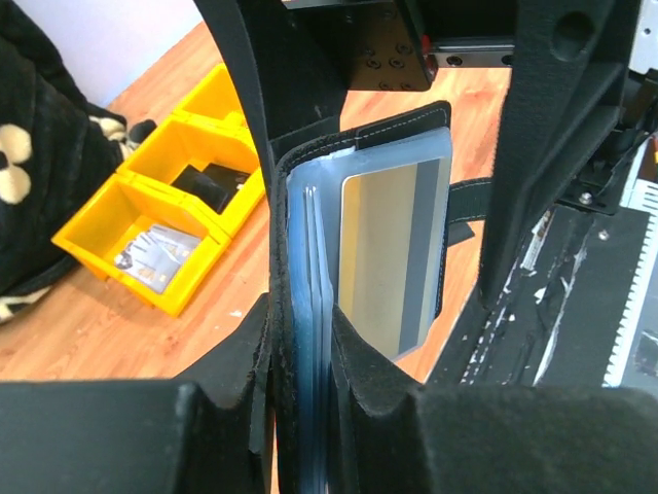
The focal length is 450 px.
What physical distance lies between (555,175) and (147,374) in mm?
482

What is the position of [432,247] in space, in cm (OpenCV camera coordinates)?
(4.1, 0.0, 18.0)

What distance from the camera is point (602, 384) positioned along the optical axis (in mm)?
432

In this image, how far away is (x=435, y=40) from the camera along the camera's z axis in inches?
6.57

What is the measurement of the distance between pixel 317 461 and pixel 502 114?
9.6 cm

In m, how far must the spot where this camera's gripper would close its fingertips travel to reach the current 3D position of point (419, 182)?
0.060

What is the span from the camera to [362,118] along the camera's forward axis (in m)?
0.676

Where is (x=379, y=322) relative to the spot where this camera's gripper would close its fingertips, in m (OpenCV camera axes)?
(0.028, 0.010, 0.026)

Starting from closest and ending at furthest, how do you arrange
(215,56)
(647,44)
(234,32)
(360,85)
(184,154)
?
(234,32)
(360,85)
(647,44)
(184,154)
(215,56)

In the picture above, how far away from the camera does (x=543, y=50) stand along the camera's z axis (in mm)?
103

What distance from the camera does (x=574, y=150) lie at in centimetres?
14.5

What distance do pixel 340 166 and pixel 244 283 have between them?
432 mm

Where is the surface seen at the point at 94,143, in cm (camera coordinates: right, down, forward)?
(-32.2, -14.2, 59.1)

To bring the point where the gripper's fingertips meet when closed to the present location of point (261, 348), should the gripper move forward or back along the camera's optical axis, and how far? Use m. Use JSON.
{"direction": "back", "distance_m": 0.051}

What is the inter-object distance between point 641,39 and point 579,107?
1.354ft

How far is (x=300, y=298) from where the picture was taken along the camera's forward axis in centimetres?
11.4

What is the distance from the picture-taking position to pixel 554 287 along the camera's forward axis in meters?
0.493

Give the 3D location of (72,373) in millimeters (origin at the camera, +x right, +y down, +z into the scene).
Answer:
(-306, 150, 509)

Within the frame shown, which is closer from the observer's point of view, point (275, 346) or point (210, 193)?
point (275, 346)

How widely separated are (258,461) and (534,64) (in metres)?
0.102

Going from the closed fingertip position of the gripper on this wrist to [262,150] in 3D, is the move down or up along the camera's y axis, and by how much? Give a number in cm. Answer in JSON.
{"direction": "up", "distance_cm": 5.4}

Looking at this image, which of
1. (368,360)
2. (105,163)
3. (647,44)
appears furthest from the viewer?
(105,163)

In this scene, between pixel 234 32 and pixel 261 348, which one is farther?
pixel 234 32

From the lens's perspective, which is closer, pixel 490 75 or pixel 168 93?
pixel 490 75

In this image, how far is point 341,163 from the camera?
0.135m

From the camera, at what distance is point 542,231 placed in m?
0.535

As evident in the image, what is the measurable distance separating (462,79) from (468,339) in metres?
0.420
